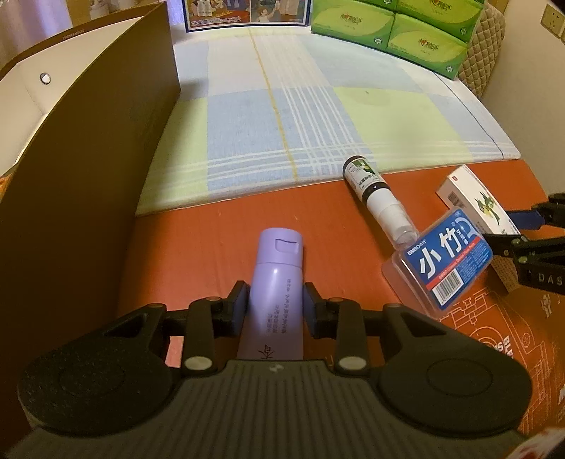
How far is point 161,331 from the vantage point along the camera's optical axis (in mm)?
82

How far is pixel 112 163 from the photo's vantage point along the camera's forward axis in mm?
148

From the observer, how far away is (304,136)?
9.36 inches

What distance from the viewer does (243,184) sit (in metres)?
0.209

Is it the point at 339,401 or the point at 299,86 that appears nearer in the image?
the point at 339,401

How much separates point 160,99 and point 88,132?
120 mm

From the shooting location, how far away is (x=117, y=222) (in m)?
0.161

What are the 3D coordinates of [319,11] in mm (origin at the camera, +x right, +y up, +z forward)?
(70, 348, 324)

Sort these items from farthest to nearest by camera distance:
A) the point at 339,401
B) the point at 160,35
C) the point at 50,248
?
1. the point at 160,35
2. the point at 50,248
3. the point at 339,401

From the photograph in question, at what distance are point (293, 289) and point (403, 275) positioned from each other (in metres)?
0.074

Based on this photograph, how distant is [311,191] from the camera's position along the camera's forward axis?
0.209 metres

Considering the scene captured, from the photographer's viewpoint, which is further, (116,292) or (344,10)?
(344,10)

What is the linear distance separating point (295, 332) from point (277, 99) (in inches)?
9.27

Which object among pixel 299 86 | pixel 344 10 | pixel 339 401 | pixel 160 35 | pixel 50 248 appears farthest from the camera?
pixel 344 10

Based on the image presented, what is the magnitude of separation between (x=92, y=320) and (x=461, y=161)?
366 mm

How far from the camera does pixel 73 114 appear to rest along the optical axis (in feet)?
0.318

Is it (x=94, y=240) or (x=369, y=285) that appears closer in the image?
(x=94, y=240)

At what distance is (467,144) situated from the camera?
10.03 inches

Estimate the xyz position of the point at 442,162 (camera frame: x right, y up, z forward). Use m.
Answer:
(0.178, 0.065, 0.235)

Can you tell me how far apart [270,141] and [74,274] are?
0.192 m

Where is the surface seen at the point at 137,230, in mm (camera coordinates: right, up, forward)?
(-109, -5, 187)

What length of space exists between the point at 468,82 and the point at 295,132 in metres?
0.731

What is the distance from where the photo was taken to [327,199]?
0.675 feet
